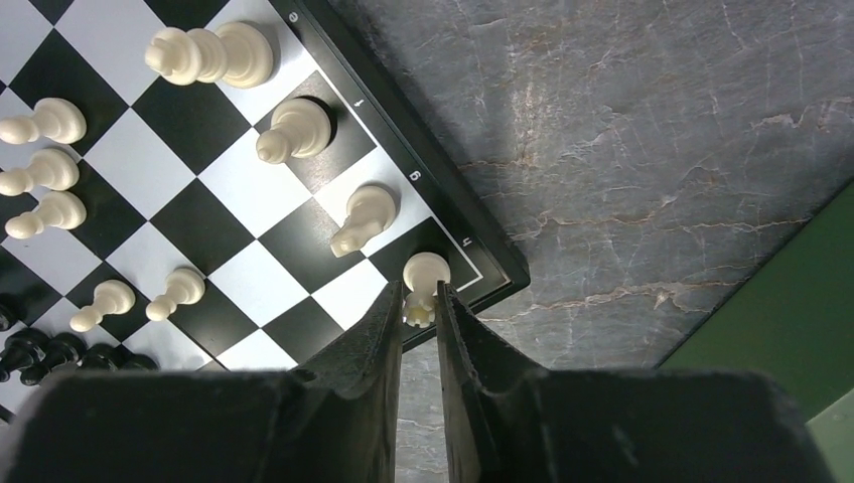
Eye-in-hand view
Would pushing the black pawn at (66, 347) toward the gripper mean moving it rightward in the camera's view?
Yes
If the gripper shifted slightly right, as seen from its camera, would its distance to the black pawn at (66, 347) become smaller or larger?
Larger
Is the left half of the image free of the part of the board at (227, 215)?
No
